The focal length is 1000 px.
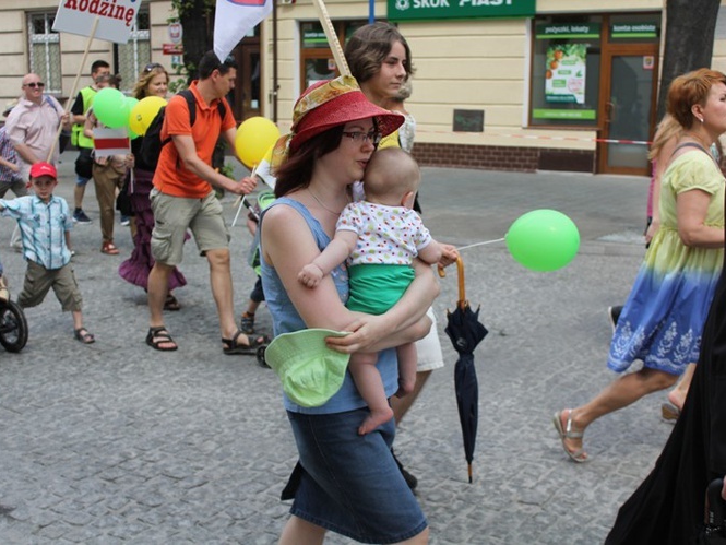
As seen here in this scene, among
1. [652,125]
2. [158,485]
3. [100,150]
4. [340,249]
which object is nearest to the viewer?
[340,249]

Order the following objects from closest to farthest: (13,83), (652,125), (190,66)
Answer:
(190,66) → (652,125) → (13,83)

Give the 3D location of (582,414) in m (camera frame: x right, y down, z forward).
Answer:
(0.97, 0.63, 4.41)

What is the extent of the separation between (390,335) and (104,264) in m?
7.03

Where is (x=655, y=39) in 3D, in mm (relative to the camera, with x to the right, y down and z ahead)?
(4761, -3784, 16290)

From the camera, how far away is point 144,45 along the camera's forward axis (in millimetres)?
22008

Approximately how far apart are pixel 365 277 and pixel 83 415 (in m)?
2.90

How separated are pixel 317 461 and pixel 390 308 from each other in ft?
1.50

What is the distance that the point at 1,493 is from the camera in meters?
4.11

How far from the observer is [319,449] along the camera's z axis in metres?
2.67

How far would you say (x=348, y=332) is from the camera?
8.25 ft

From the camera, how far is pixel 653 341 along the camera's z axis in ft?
14.2

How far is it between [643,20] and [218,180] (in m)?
12.2

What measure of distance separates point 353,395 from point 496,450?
2085mm

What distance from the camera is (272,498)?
4062 mm

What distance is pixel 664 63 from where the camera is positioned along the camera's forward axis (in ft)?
32.2

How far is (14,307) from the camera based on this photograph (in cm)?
626

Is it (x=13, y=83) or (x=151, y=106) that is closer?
(x=151, y=106)

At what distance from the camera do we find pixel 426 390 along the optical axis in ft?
18.1

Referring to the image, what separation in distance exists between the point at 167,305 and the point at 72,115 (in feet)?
16.1

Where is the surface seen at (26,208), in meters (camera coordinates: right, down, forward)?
(-2.20, -0.42, 6.50)

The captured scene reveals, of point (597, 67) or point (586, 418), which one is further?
point (597, 67)

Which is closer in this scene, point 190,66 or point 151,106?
point 151,106
